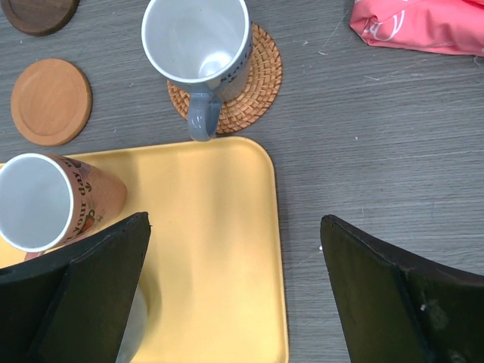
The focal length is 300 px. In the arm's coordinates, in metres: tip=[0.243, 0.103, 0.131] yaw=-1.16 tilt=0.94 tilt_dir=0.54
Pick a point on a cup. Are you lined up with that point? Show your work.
Cup: pixel (197, 41)
Going straight down, the gripper lands at: (259, 212)
Error right in the picture ≈ -0.046 m
Error up in the picture ≈ 0.141 m
Picture right, in the arm's axes = (cos(yaw), sin(yaw)) = (cos(-1.16), sin(-1.16)) = (0.399, -0.917)
Picture up, in the arm's axes = (-sin(yaw), cos(yaw)) = (0.917, 0.399)
Move = error right * picture right + error up * picture up = -0.046 * (0.399, -0.917) + 0.141 * (0.917, 0.399) = (0.111, 0.098) m
Target = tip + move = (0.243, 0.103) + (0.111, 0.098) = (0.354, 0.201) m
Distance to move = sqrt(0.111^2 + 0.098^2) = 0.148 m
Lined up (within 0.02 m)? 0.148 >= 0.02, so no
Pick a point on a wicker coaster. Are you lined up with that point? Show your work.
Wicker coaster: pixel (244, 110)
Going straight down, the gripper lands at: (259, 212)
Error right in the picture ≈ -0.012 m
Error up in the picture ≈ 0.091 m
Picture right, in the arm's axes = (cos(yaw), sin(yaw)) = (cos(-1.16), sin(-1.16)) = (0.399, -0.917)
Picture up, in the arm's axes = (-sin(yaw), cos(yaw)) = (0.917, 0.399)
Move = error right * picture right + error up * picture up = -0.012 * (0.399, -0.917) + 0.091 * (0.917, 0.399) = (0.079, 0.047) m
Target = tip + move = (0.243, 0.103) + (0.079, 0.047) = (0.322, 0.150) m
Distance to move = sqrt(0.079^2 + 0.047^2) = 0.092 m
Lined up (within 0.02 m)? 0.092 >= 0.02, so no
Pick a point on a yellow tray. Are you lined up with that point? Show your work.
Yellow tray: pixel (212, 285)
Going straight down, the gripper lands at: (259, 212)
Error right in the picture ≈ -0.043 m
Error up in the picture ≈ -0.066 m
Picture right, in the arm's axes = (cos(yaw), sin(yaw)) = (cos(-1.16), sin(-1.16)) = (0.399, -0.917)
Picture up, in the arm's axes = (-sin(yaw), cos(yaw)) = (0.917, 0.399)
Move = error right * picture right + error up * picture up = -0.043 * (0.399, -0.917) + (-0.066) * (0.917, 0.399) = (-0.078, 0.013) m
Target = tip + move = (0.243, 0.103) + (-0.078, 0.013) = (0.165, 0.116) m
Distance to move = sqrt((-0.078)^2 + 0.013^2) = 0.079 m
Lined up (within 0.02 m)? 0.079 >= 0.02, so no
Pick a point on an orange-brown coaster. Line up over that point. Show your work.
Orange-brown coaster: pixel (51, 103)
Going straight down, the gripper lands at: (259, 212)
Error right in the picture ≈ -0.209 m
Error up in the picture ≈ 0.109 m
Picture right, in the arm's axes = (cos(yaw), sin(yaw)) = (cos(-1.16), sin(-1.16)) = (0.399, -0.917)
Picture up, in the arm's axes = (-sin(yaw), cos(yaw)) = (0.917, 0.399)
Move = error right * picture right + error up * picture up = -0.209 * (0.399, -0.917) + 0.109 * (0.917, 0.399) = (0.017, 0.235) m
Target = tip + move = (0.243, 0.103) + (0.017, 0.235) = (0.260, 0.338) m
Distance to move = sqrt(0.017^2 + 0.235^2) = 0.236 m
Already lined up (within 0.02 m)? 0.236 >= 0.02, so no
